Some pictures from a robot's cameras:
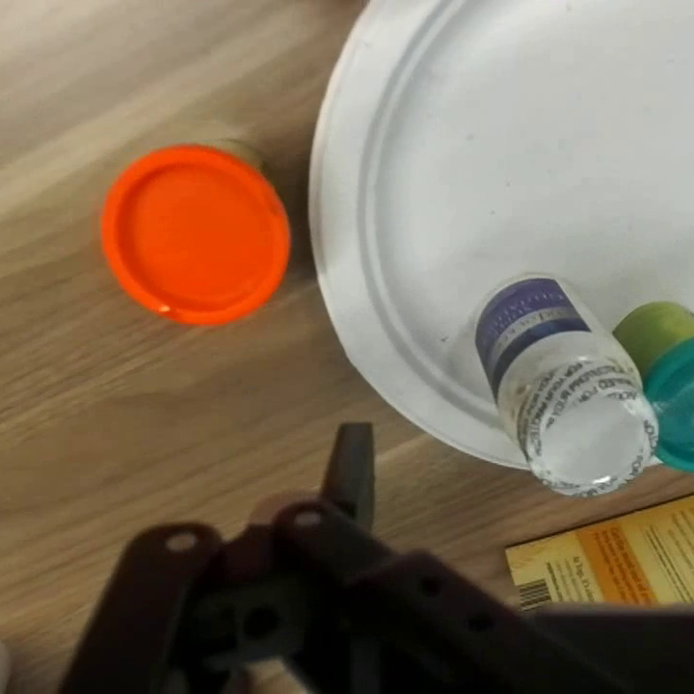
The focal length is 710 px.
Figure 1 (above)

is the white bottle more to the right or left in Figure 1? right
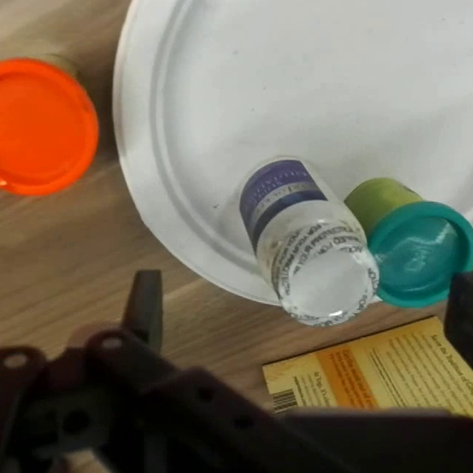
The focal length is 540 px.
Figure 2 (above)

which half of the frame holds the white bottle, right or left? right
